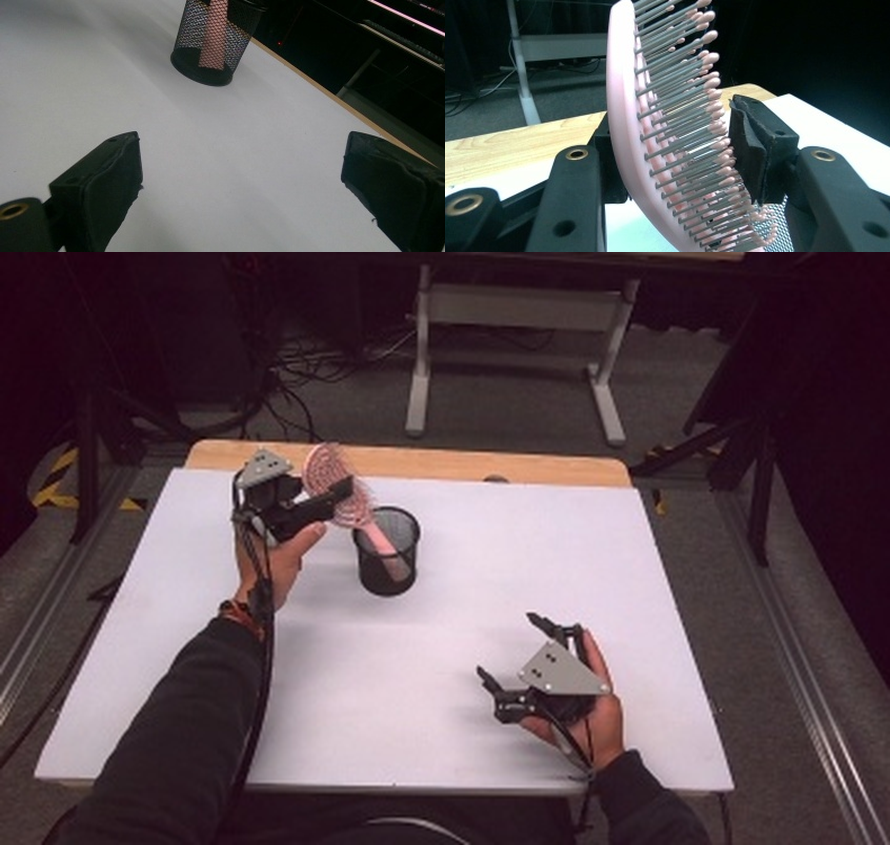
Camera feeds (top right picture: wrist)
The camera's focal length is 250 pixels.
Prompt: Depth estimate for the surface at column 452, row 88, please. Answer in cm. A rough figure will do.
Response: 129 cm.

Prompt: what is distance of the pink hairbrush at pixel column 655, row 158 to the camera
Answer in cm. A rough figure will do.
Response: 8 cm.

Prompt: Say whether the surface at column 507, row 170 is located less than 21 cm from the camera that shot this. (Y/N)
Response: N.

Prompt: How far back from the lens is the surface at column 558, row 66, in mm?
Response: 1921 mm.

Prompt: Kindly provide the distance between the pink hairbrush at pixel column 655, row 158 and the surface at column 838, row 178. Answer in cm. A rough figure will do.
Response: 5 cm.

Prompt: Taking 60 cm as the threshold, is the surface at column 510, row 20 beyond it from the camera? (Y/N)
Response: Y.

